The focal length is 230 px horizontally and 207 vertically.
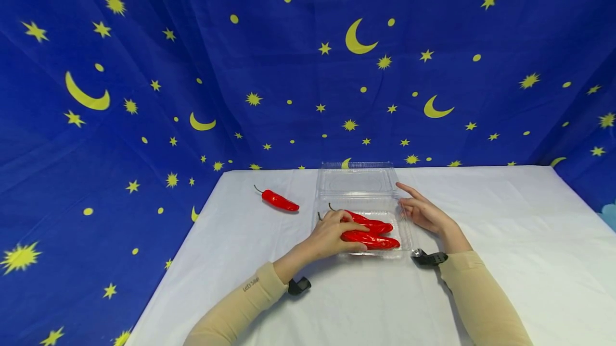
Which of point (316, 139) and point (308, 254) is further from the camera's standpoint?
point (316, 139)

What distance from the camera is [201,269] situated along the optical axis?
53.1 cm

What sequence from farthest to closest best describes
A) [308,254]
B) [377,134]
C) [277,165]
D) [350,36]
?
[277,165] > [377,134] > [350,36] > [308,254]

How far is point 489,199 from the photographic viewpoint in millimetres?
604

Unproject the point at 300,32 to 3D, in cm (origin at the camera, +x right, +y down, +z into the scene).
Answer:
(-1.8, -31.5, 45.8)

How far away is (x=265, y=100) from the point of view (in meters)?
0.578

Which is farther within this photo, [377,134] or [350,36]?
[377,134]

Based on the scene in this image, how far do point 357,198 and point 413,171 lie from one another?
212 mm

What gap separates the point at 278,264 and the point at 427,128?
539 millimetres

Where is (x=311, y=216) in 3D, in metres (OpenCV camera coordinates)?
(0.004, 0.130, 0.614)

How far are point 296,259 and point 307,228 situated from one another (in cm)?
17.7

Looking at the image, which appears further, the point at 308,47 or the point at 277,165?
the point at 277,165

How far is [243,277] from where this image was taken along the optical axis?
511mm

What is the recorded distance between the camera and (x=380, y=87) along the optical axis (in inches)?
21.91

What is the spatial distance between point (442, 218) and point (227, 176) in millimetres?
639

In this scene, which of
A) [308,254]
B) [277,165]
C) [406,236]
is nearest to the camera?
[308,254]

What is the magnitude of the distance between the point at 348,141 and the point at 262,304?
0.496 meters

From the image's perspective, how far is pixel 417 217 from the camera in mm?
554

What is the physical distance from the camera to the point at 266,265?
41.4cm

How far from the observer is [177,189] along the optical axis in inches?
21.73

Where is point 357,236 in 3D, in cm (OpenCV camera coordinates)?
(9.7, 14.3, 46.4)

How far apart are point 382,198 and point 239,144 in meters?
0.455

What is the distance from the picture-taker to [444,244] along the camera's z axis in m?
0.488
